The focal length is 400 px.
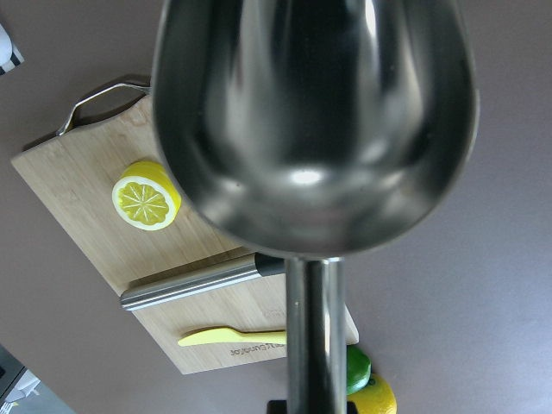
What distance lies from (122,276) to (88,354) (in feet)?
0.615

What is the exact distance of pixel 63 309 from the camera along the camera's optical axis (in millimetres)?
503

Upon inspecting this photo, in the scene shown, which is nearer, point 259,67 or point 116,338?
point 259,67

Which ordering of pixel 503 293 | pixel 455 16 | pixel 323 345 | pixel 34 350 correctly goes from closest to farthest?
pixel 323 345 → pixel 455 16 → pixel 503 293 → pixel 34 350

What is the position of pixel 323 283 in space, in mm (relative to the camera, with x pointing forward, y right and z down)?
(105, 12, 20)

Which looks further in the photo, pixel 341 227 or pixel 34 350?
pixel 34 350

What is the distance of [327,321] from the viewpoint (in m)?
0.105

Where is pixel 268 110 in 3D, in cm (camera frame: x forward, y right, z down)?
(12.5, -0.3, -3.0)

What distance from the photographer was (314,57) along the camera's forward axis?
12.6 centimetres

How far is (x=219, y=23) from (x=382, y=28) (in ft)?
0.167

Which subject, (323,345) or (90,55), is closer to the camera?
(323,345)

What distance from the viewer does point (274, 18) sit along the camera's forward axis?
12.4 cm

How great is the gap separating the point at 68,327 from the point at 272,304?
0.287 m

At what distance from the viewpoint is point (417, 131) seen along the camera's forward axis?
12.3 cm

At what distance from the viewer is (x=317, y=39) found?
0.126 m

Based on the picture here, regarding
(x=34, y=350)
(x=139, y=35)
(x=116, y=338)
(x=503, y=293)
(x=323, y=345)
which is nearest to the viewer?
(x=323, y=345)

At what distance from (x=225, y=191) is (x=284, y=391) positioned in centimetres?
48.2

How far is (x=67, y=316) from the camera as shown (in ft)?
1.668

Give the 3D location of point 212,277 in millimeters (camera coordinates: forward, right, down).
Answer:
(392, -63, 70)

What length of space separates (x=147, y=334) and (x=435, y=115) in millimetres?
480

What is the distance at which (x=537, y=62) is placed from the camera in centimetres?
29.4

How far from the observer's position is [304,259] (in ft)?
0.345

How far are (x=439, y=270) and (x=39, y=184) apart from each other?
404 mm
